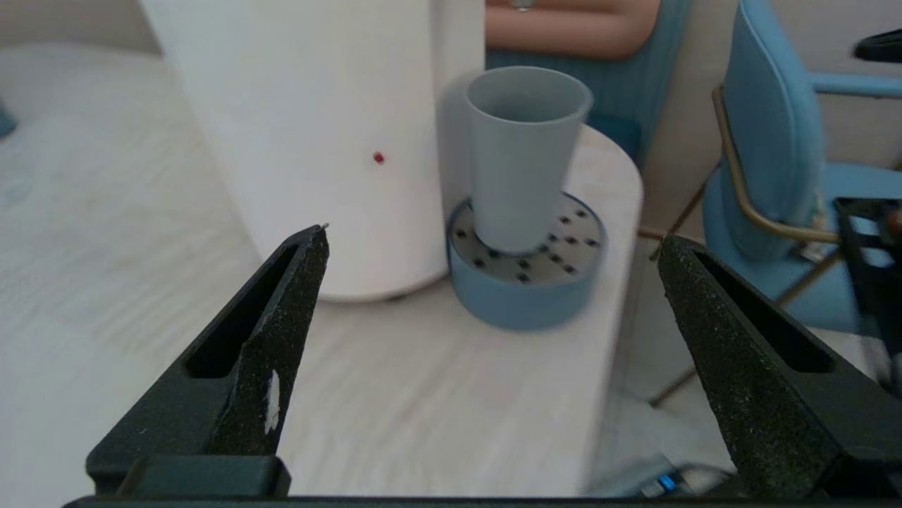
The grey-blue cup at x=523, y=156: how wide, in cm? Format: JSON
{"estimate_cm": 6.7}
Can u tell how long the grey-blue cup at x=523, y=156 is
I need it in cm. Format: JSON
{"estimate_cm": 12.6}
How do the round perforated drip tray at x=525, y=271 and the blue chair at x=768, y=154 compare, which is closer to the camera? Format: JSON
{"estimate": "round perforated drip tray"}
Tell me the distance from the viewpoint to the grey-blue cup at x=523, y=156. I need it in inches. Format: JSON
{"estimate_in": 11.0}
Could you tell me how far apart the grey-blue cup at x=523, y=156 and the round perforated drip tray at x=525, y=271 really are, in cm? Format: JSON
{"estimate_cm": 8.9}
